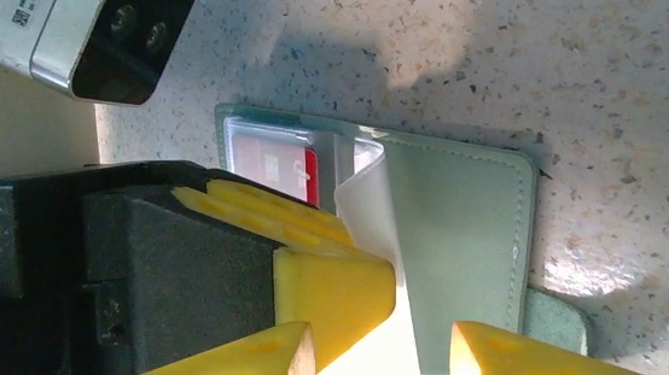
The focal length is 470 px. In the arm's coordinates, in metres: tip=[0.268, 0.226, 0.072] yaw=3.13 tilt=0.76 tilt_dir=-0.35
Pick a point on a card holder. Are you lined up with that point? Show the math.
Card holder: at (470, 239)
Going straight down, the gripper lands at: (522, 252)
Offset right in the picture: about -0.017 m
Offset up in the picture: about 0.000 m
Picture right, in the arm's axes = (cos(yaw), sin(yaw)) = (cos(3.13), sin(3.13)) = (-1.000, 0.012)
Picture up, in the arm's axes = (-sin(yaw), cos(yaw)) = (-0.012, -1.000)
Move = offset right * picture right + offset up * picture up = -0.017 * (-1.000, 0.012) + 0.000 * (-0.012, -1.000) = (0.017, 0.000) m
Goal = tip + move = (0.268, 0.226) + (0.017, 0.000) = (0.285, 0.226) m
Distance to move = sqrt(0.017^2 + 0.000^2) = 0.017 m
Lined up (within 0.02 m)? 0.017 < 0.02, so yes
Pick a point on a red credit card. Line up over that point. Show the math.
Red credit card: at (290, 171)
Going straight down, the gripper lands at: (522, 252)
Offset right in the picture: about -0.092 m
Offset up in the picture: about 0.013 m
Picture right, in the arm's axes = (cos(yaw), sin(yaw)) = (cos(3.13), sin(3.13)) = (-1.000, 0.012)
Picture up, in the arm's axes = (-sin(yaw), cos(yaw)) = (-0.012, -1.000)
Move = offset right * picture right + offset up * picture up = -0.092 * (-1.000, 0.012) + 0.013 * (-0.012, -1.000) = (0.092, -0.014) m
Goal = tip + move = (0.268, 0.226) + (0.092, -0.014) = (0.360, 0.212) m
Distance to move = sqrt(0.092^2 + (-0.014)^2) = 0.093 m
Lined up before the move (within 0.02 m)? 0.093 >= 0.02, so no
